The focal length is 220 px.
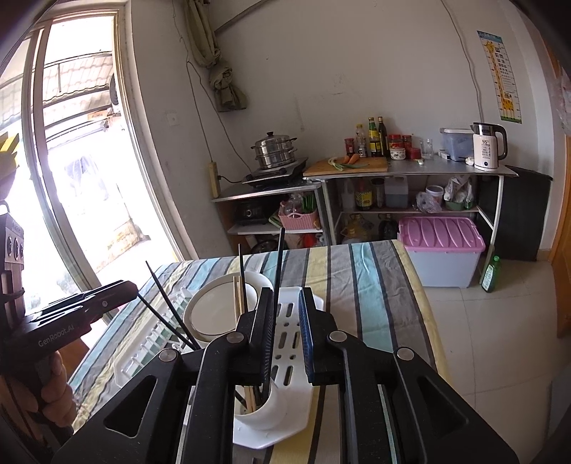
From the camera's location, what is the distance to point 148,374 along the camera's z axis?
5.4 cm

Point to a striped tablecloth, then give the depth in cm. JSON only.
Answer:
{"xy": [368, 286], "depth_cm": 38.5}

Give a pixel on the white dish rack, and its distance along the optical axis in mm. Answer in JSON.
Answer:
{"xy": [289, 332], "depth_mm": 333}

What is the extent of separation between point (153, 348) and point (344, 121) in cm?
151.1

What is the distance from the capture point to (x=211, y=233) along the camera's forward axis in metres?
1.415

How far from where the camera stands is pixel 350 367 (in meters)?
0.061

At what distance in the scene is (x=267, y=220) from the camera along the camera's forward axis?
1.437m

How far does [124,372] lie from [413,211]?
1515 mm

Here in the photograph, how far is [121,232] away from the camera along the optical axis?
3.016 meters

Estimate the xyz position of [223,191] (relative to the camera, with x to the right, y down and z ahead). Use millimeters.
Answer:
(-420, -333, 1460)

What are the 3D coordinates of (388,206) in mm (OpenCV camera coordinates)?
(679, -213, 1311)

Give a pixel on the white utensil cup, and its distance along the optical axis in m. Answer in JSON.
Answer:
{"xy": [266, 414], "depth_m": 0.178}

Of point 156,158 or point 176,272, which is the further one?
point 156,158

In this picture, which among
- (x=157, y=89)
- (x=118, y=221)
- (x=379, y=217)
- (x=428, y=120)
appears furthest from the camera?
(x=118, y=221)

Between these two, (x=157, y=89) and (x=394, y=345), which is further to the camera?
(x=157, y=89)

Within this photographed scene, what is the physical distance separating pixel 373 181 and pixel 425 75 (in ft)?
2.773

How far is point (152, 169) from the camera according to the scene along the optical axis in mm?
1064

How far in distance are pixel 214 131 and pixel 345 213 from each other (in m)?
1.077

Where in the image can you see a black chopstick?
(276, 296)

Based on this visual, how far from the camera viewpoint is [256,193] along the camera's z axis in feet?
3.998

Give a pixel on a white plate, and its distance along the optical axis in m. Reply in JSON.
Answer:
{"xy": [211, 314], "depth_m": 0.326}

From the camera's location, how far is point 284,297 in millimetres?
406
